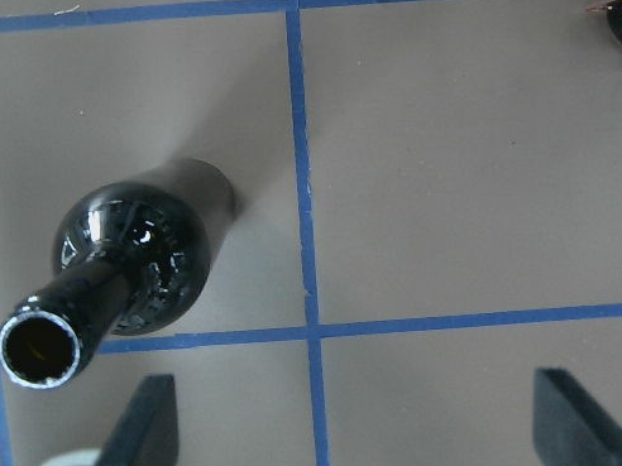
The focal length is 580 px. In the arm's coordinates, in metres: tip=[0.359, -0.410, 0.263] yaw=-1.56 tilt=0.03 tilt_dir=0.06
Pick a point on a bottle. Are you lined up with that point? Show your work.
Bottle: at (135, 270)
Spot straight below the gripper: (326, 226)
Offset right in the image ≈ -0.082 m
Offset up in the image ≈ 0.013 m (measured in the arm's xy plane; from this camera angle, the point appears below the landing spot)
Image right, in the arm's axes = (cos(yaw), sin(yaw)) = (cos(-1.56), sin(-1.56)) = (0.011, -1.000)
Image up, in the arm's axes = (-sin(yaw), cos(yaw)) = (1.000, 0.011)
Move = offset right × image right + offset up × image up = -0.082 × (0.011, -1.000) + 0.013 × (1.000, 0.011) = (0.012, 0.082) m
Goal = tip + move = (0.359, -0.410) + (0.012, 0.082) = (0.371, -0.328) m
Length of the move = √(0.012² + 0.082²) = 0.083 m
Lined up (within 0.02 m)? 0.083 ≥ 0.02, so no
